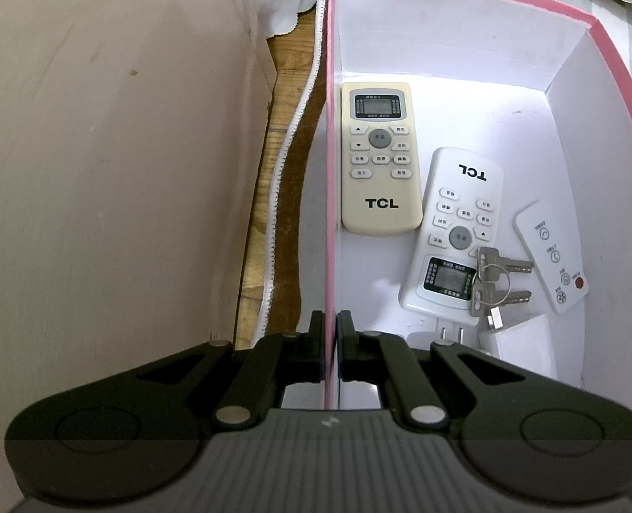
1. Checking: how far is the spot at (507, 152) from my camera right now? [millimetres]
It's 222 mm away.
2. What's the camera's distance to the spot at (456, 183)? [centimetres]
Around 22 cm.
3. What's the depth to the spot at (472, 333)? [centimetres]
Roughly 21 cm from the viewpoint.
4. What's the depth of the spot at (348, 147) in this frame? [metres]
Depth: 0.22 m.
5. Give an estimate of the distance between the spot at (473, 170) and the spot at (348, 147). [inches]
Best guess: 4 in.
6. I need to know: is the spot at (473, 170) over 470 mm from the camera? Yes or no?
no
